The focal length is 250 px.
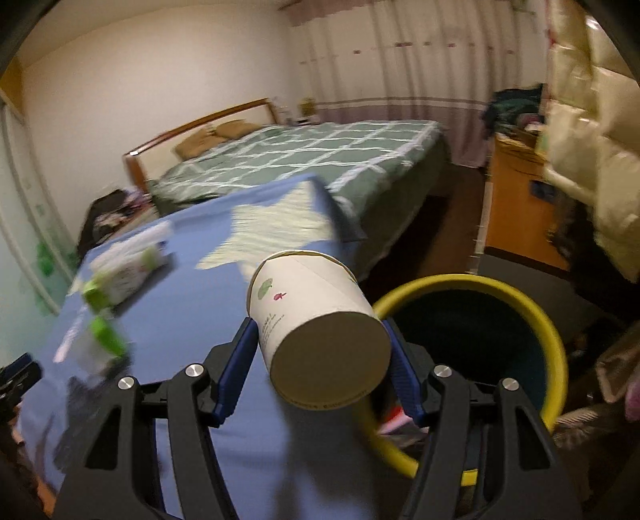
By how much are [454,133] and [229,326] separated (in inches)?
112.77

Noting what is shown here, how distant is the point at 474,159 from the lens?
213.0 centimetres

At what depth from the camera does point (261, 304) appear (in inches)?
4.53

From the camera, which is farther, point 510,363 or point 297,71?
point 297,71

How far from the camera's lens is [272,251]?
0.295 meters

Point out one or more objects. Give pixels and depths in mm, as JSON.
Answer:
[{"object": "white paper cup", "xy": [315, 315], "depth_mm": 87}, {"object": "wooden desk", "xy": [516, 207], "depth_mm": 556}, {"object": "yellow-rimmed bin", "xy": [493, 333], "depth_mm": 244}]

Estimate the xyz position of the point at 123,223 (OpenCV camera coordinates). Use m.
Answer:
(-1.597, -0.317, 1.547)

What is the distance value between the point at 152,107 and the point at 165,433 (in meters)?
2.740

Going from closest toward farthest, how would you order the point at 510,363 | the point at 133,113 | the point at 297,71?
the point at 510,363 < the point at 133,113 < the point at 297,71

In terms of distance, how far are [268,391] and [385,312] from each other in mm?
147

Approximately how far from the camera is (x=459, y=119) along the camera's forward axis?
198.0 cm

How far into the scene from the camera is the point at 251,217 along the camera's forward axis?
0.376m

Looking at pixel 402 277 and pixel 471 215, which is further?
pixel 471 215

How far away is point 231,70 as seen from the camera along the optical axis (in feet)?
6.986

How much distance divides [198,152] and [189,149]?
14.0 cm

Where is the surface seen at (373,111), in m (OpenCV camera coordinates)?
(0.681, -1.850, 2.566)

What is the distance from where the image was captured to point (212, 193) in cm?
114.9

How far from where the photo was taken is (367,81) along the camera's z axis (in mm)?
2354
